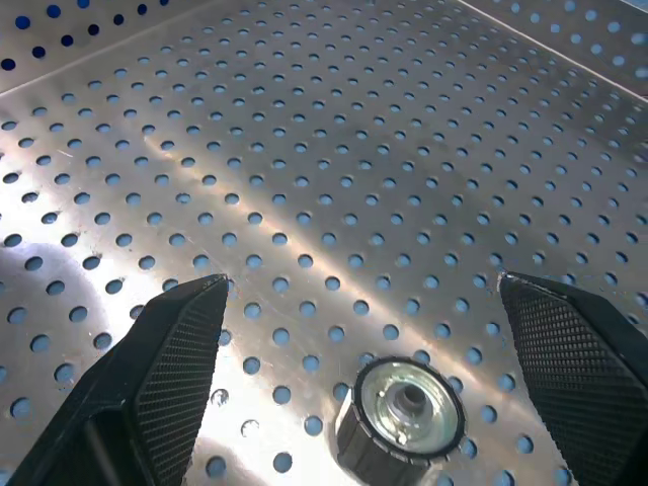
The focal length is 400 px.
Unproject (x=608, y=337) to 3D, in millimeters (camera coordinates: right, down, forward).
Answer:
(49, 16, 67)

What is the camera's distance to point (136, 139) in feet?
0.688

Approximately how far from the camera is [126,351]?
0.215 ft

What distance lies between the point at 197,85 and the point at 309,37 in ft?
0.301

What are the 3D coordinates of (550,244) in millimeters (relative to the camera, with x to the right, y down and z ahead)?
(124, 0, 212)

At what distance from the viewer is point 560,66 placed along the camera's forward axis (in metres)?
0.300

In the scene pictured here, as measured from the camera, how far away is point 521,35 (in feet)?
1.021

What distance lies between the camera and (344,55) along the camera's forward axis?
273mm

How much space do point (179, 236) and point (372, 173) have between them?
0.107m

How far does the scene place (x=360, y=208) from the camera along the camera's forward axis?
20.6cm

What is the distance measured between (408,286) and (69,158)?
0.180 meters

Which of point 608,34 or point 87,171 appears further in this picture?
point 608,34

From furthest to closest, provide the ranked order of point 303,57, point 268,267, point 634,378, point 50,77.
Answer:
point 303,57, point 50,77, point 268,267, point 634,378

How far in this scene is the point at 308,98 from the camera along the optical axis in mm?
245

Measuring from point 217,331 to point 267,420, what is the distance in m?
0.070

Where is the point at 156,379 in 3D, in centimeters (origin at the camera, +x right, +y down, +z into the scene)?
(-2.6, 2.2, 6.4)

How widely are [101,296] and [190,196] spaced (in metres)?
0.061

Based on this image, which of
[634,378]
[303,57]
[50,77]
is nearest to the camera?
[634,378]

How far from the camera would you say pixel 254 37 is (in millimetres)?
268

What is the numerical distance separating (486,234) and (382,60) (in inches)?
5.93

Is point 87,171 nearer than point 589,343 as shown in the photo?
No

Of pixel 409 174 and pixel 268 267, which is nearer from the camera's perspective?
pixel 268 267

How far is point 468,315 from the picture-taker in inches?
7.21
